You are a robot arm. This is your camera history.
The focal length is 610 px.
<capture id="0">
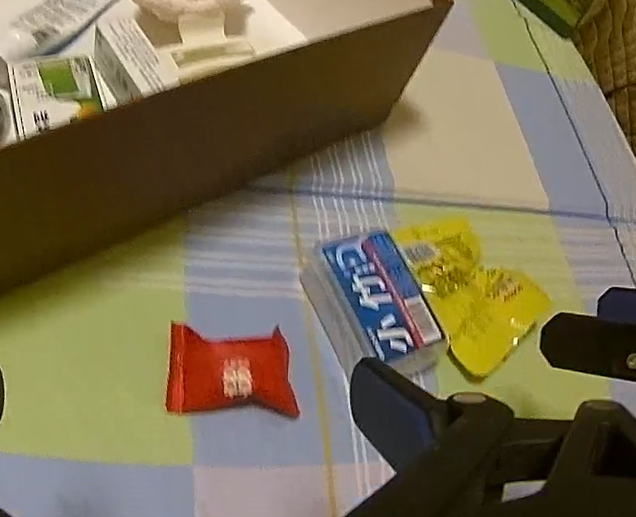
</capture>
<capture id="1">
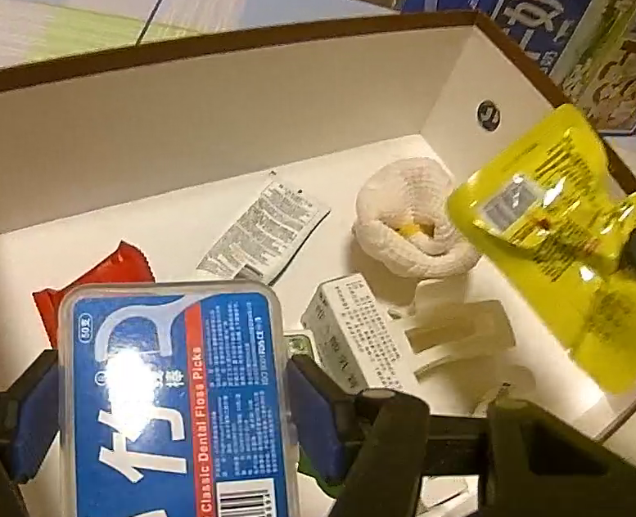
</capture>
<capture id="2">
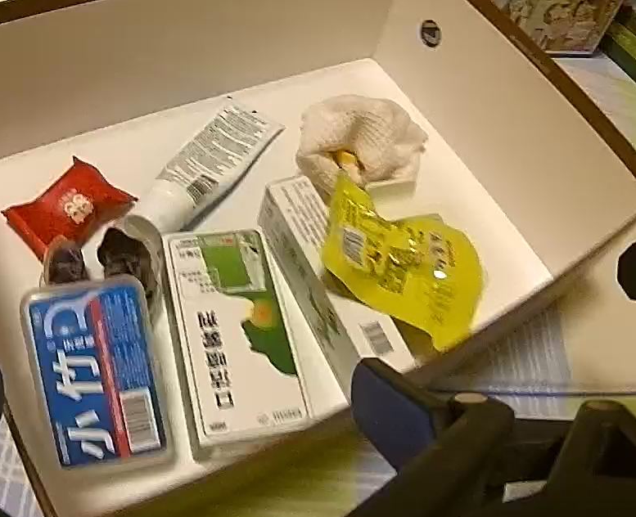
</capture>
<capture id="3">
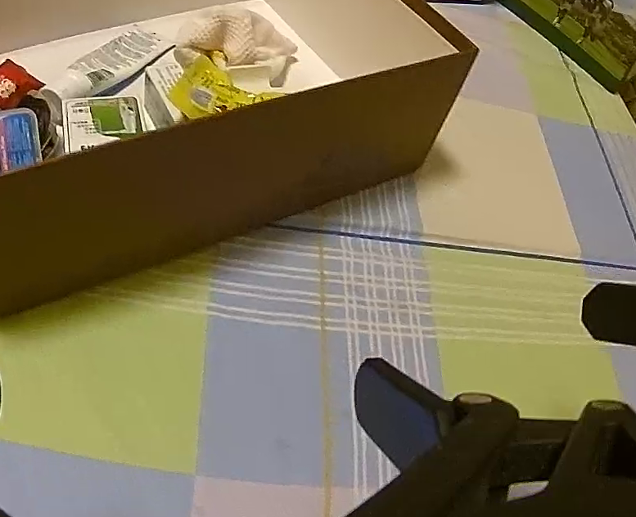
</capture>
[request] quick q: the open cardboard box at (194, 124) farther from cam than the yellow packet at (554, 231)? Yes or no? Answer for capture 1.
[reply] Yes
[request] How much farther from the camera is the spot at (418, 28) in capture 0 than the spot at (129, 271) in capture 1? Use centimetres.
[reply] 7.0 cm
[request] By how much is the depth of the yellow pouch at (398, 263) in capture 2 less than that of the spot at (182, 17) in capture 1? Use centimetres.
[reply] 15.1 cm
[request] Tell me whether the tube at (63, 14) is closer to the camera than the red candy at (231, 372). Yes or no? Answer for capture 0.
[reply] No
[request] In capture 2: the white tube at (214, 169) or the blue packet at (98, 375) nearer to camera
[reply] The blue packet
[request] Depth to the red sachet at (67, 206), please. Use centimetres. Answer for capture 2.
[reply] 30.9 cm
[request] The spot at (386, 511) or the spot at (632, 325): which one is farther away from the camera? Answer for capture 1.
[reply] The spot at (632, 325)
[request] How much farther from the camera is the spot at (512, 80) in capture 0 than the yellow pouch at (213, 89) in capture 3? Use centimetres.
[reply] 15.3 cm
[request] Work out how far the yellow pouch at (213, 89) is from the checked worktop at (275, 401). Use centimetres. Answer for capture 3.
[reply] 20.9 cm
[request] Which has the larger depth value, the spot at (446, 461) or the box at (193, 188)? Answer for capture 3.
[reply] The box at (193, 188)
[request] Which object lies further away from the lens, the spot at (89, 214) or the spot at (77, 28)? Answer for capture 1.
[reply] The spot at (77, 28)
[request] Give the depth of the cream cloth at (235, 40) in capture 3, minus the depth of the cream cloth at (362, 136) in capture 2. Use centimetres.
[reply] 7.0 cm
